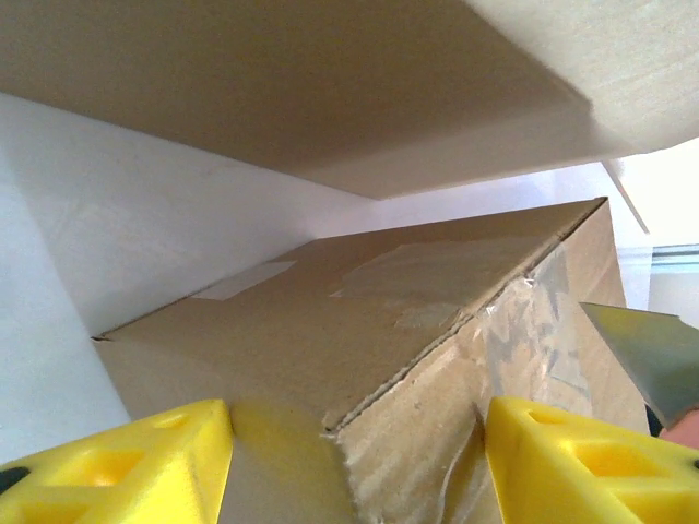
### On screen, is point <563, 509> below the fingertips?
yes

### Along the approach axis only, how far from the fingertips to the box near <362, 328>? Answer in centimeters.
1.1 centimeters

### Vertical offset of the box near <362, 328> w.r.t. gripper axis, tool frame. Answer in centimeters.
up: 1.7 centimeters

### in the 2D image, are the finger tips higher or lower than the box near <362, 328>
lower

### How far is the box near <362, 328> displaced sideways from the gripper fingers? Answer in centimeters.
right: 0.1 centimeters

